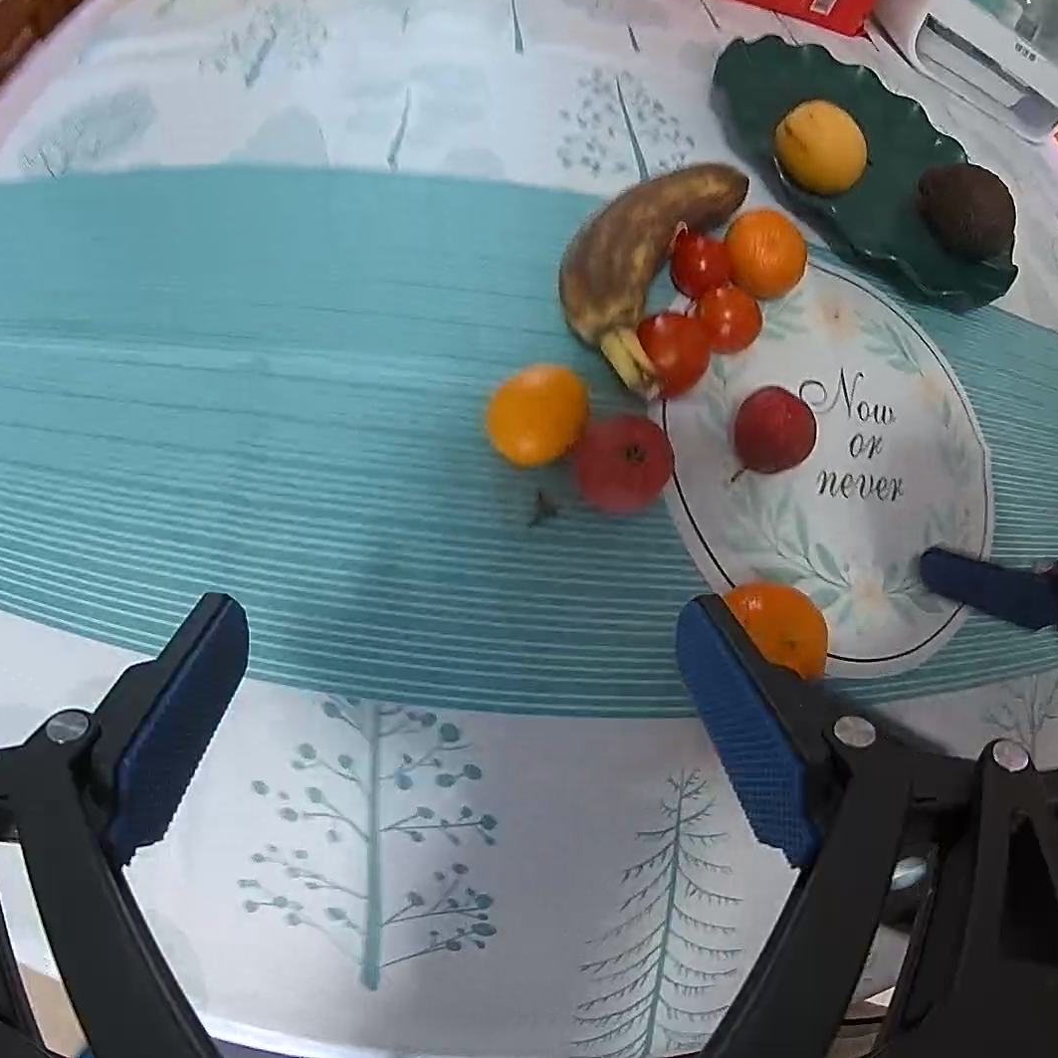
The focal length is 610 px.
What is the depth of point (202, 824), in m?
0.160
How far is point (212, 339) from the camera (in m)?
0.232
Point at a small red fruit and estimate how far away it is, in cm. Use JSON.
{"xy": [775, 429], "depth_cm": 20.0}
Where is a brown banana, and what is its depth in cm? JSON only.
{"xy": [643, 238], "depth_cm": 22.1}
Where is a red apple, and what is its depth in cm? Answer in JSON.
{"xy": [624, 462], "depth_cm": 19.1}
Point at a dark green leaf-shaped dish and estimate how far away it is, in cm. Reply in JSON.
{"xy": [886, 213], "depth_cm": 28.5}
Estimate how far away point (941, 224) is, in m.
0.271
